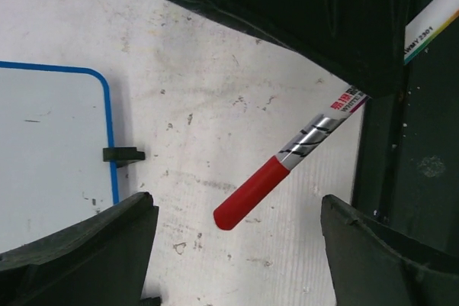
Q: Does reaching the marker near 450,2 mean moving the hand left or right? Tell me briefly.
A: The marker near 450,2? right.
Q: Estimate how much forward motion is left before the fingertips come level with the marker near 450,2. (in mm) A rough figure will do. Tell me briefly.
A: 43mm more.
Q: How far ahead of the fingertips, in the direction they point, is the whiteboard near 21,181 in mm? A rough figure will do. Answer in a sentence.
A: I'd say 81mm.
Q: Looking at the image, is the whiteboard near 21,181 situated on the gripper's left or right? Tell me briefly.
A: Left, that's it.
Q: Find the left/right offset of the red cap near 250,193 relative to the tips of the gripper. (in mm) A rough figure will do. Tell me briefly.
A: 6mm right.
